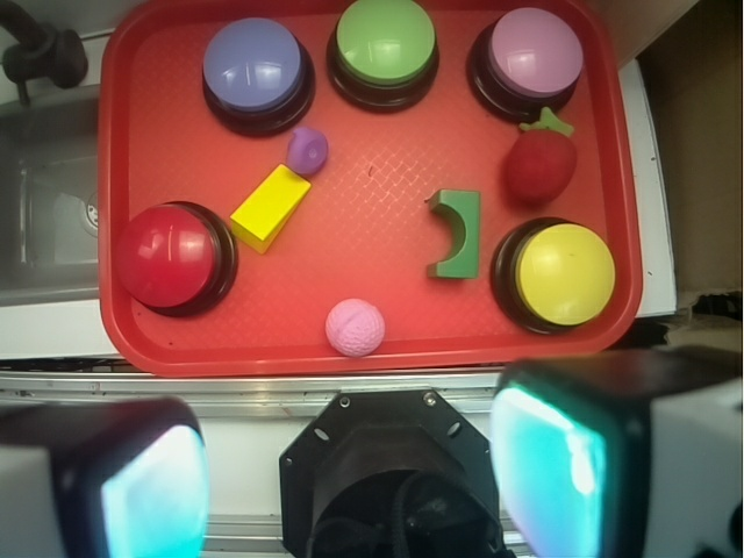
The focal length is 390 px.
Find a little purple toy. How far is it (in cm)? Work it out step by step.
Position in the image: (308, 148)
Edges: (301, 174), (314, 129)
Size in pixels = sqrt((314 - 301)**2 + (174 - 129)**2) = 47 px
Actual size ~ 3.5 cm
Depth = focal length * actual size / size in pixels = 390 * 3.5 / 47 = 29.0 cm
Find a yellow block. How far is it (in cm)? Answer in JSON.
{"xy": [271, 207], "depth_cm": 28.7}
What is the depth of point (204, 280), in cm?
26.9
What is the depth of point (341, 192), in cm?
30.3
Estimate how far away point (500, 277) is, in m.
0.292
